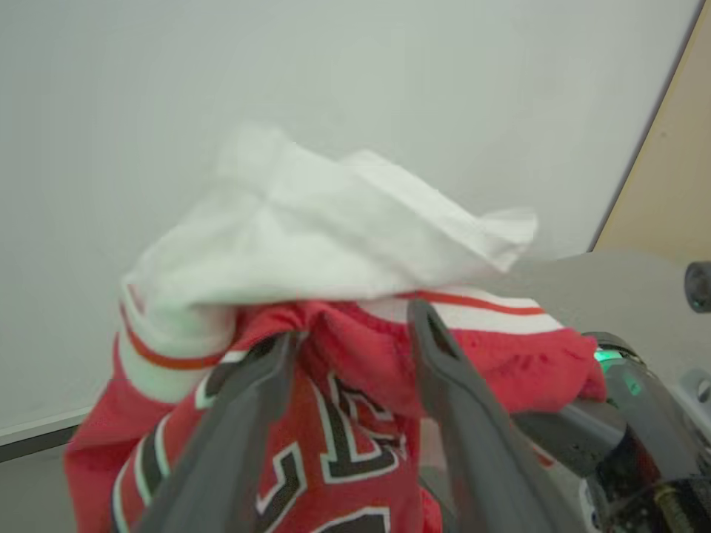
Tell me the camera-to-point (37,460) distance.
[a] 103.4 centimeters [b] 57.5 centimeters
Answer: b
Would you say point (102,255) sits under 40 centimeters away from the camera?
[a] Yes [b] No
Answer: b
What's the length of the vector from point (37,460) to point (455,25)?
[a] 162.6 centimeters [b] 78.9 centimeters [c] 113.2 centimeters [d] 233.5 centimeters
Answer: c
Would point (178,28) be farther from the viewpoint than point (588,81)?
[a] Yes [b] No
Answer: b
